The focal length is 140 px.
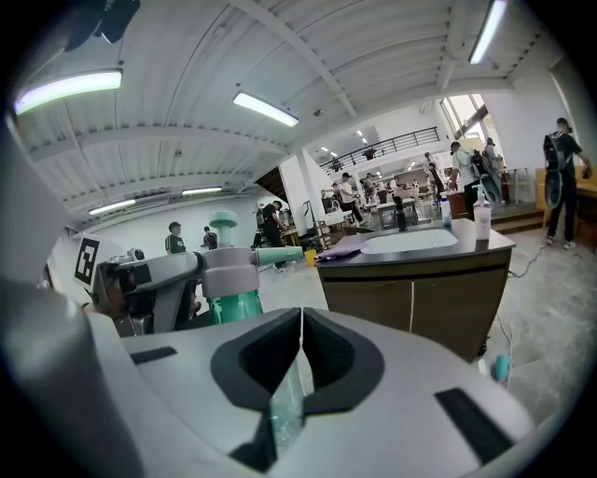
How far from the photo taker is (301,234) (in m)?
4.40

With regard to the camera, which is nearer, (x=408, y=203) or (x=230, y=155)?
(x=408, y=203)

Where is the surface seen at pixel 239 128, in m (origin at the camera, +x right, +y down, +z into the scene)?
(-1.141, -2.080, 2.141)

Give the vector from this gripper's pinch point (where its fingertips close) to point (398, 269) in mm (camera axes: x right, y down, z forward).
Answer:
(363, 57, 335)

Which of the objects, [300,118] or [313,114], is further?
[300,118]

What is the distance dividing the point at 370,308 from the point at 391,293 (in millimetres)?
125

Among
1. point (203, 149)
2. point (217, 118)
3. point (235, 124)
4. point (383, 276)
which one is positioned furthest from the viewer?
point (203, 149)

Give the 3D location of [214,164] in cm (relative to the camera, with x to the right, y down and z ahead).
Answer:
(-222.7, -192.1, 309.4)

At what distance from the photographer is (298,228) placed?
432.5 cm

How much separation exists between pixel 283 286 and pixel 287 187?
300.5cm

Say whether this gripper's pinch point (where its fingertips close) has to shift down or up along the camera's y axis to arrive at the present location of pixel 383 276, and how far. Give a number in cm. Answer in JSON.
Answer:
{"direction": "down", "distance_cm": 9.7}

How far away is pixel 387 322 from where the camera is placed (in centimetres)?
52.9

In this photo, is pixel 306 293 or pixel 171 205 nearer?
pixel 306 293

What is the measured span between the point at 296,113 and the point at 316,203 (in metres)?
2.06

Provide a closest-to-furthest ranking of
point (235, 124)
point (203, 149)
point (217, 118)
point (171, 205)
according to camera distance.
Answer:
point (217, 118) → point (235, 124) → point (203, 149) → point (171, 205)

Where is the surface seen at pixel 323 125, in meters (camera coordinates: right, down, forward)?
(0.540, -2.612, 2.726)

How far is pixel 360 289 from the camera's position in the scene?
1.831ft

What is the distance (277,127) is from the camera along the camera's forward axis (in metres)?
2.50

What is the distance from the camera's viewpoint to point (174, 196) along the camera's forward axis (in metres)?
3.71

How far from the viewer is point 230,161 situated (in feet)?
10.70

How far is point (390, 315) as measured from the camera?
513mm

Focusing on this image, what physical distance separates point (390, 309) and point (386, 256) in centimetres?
23.9

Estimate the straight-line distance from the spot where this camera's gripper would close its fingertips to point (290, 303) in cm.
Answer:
178.2

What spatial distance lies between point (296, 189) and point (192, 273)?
4.48 metres

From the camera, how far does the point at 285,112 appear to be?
5.742ft

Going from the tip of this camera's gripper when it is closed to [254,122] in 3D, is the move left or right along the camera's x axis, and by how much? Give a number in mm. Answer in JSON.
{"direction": "left", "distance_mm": 845}

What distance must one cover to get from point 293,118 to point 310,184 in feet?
5.50
